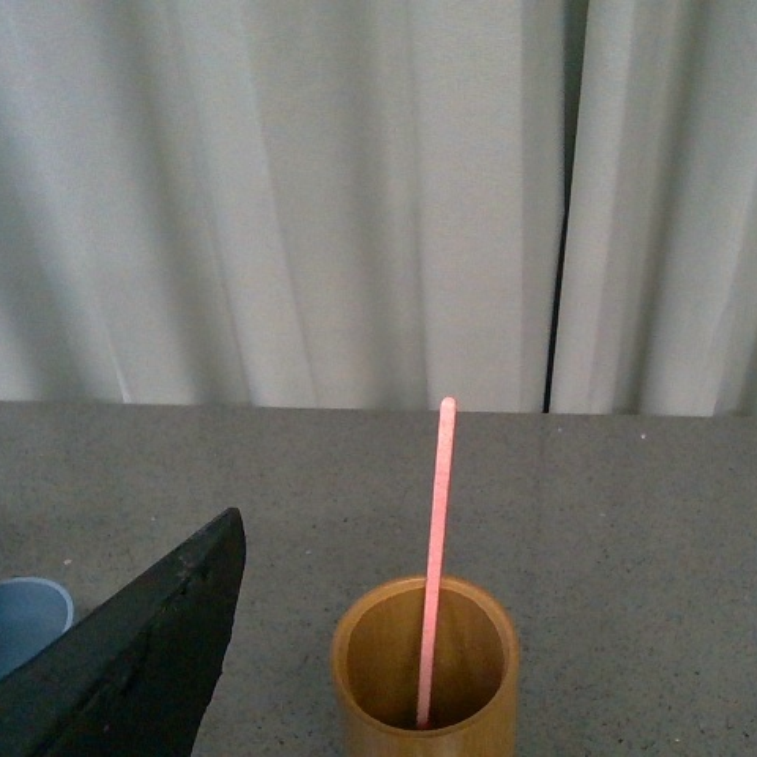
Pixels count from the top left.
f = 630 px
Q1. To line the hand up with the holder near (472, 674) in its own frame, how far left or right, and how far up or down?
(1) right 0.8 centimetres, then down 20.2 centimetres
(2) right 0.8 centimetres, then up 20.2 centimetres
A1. 1

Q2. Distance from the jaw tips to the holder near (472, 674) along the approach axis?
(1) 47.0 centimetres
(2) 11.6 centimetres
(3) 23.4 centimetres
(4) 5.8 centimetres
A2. 2

